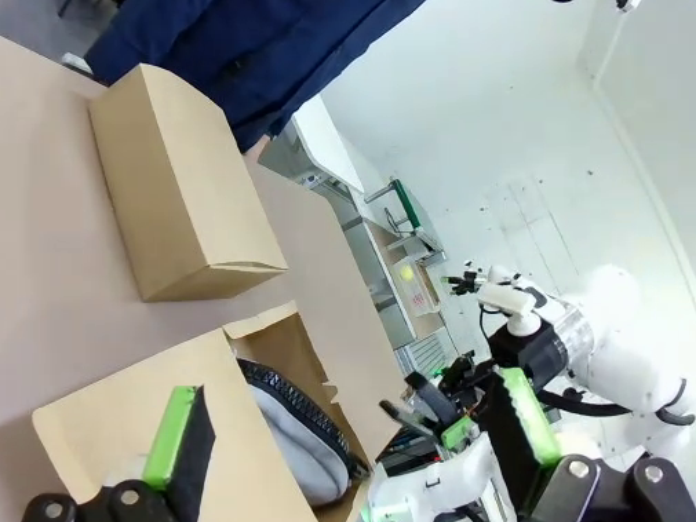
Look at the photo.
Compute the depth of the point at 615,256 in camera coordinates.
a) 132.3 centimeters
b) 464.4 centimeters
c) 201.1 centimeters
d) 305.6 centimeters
d
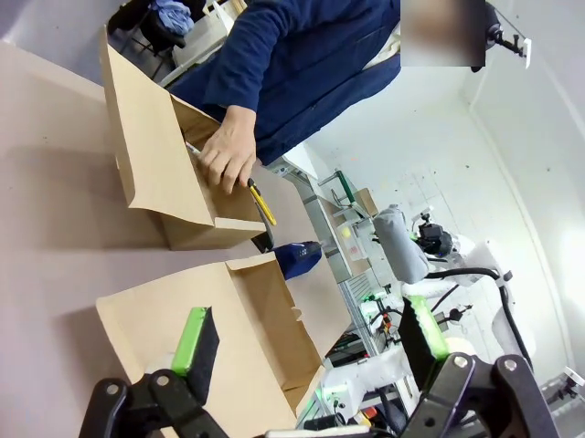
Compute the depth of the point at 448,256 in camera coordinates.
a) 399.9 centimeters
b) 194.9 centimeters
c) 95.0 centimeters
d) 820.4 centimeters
c
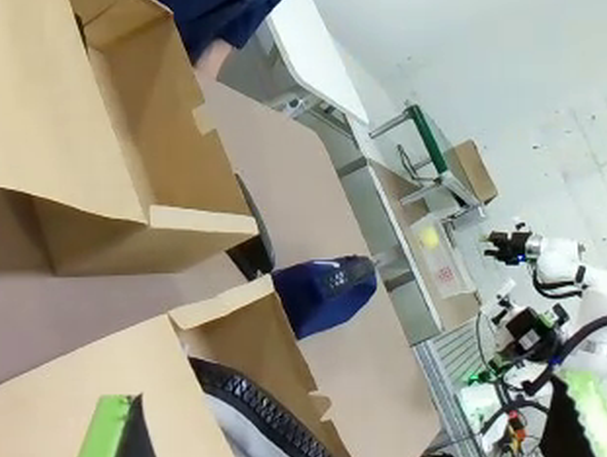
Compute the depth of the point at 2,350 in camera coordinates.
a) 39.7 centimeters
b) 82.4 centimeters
a
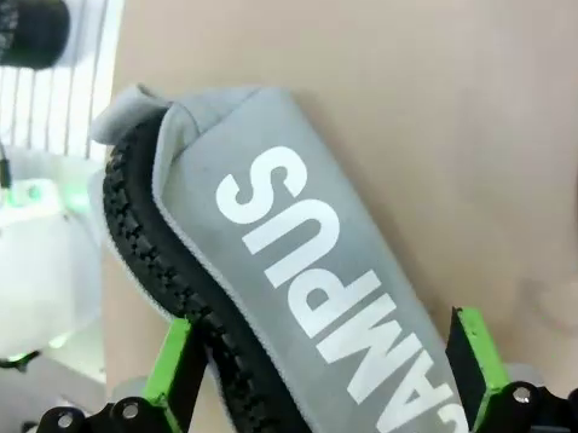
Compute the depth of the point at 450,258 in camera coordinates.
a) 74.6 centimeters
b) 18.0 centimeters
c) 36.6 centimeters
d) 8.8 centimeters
b
